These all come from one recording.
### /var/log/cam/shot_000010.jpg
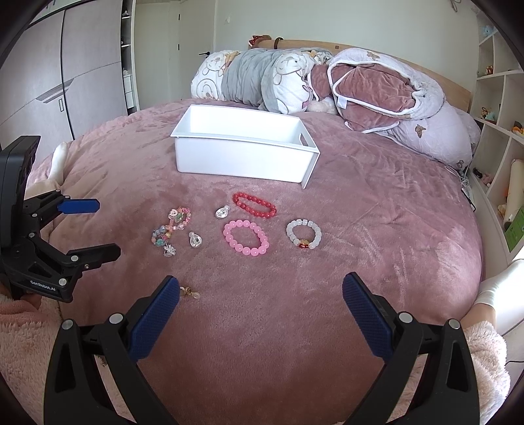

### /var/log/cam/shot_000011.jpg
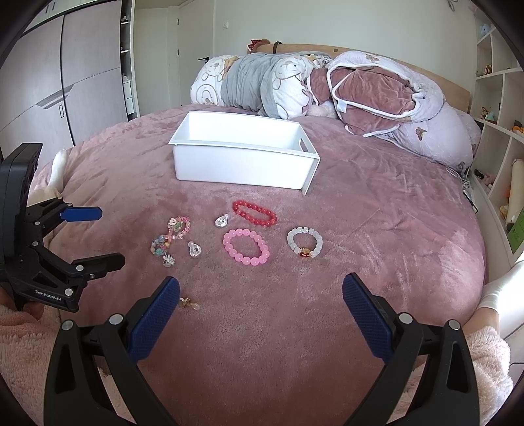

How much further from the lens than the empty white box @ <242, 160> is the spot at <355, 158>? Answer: 249 mm.
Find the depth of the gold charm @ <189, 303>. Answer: 226 mm.
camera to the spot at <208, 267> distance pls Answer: 274 mm.
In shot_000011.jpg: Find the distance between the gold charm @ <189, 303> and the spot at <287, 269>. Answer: 143 mm.
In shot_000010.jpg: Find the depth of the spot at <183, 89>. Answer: 2413 mm.
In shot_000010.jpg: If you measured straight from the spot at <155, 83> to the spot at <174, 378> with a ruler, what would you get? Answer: 3192 mm.
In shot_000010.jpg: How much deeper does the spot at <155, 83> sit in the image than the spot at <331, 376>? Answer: 1941 mm.
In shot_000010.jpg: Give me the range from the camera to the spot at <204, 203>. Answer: 359 mm.
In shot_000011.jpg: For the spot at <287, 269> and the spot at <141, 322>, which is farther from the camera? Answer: The spot at <287, 269>.
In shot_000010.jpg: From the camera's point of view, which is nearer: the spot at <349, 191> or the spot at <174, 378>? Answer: The spot at <174, 378>.
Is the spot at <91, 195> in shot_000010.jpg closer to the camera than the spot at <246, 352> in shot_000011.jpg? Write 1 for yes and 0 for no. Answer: 0
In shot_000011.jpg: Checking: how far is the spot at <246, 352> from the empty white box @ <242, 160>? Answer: 322 mm.
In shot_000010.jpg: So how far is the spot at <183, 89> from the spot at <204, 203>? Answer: 2990 mm.
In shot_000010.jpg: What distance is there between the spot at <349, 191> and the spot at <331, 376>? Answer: 388 mm.
